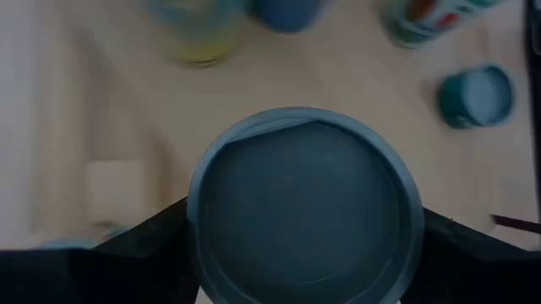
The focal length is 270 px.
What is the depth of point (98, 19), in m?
0.176
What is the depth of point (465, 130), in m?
0.296
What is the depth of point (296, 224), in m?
0.083
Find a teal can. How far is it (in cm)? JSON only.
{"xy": [476, 95], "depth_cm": 26.7}
